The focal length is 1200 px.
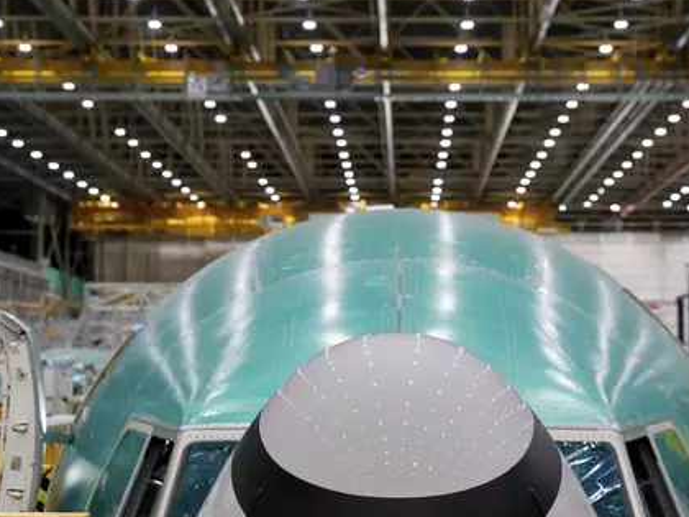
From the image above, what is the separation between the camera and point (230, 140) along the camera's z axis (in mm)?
51304

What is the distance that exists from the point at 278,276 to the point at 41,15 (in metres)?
29.8

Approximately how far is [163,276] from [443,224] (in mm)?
62830

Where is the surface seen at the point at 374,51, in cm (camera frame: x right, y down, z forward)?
(95, -650, 3781)

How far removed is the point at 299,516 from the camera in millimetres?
3636

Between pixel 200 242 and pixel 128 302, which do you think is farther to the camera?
pixel 200 242

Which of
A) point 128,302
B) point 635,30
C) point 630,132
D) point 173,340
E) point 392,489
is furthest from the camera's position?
point 128,302

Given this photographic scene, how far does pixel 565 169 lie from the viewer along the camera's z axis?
188 ft

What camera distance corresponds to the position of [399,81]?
121 feet

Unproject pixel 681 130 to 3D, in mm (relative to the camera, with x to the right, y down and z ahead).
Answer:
(13945, -5294, 49302)

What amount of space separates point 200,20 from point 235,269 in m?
27.9

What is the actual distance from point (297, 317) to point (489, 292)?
1.11m

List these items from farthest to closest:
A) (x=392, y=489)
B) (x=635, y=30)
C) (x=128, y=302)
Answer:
(x=128, y=302) → (x=635, y=30) → (x=392, y=489)

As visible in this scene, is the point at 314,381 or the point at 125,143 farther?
the point at 125,143

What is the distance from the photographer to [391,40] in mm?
36727

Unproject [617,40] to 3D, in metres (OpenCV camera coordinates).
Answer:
(8.58, -6.86, 37.48)

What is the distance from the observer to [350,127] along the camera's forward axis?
5148 cm

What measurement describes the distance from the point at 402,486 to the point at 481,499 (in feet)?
0.80

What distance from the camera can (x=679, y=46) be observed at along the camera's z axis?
1395 inches

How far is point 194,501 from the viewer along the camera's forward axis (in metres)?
5.87

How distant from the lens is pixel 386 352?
413 centimetres

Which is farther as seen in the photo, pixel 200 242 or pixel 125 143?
pixel 200 242

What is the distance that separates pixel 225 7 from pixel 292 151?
20035 millimetres
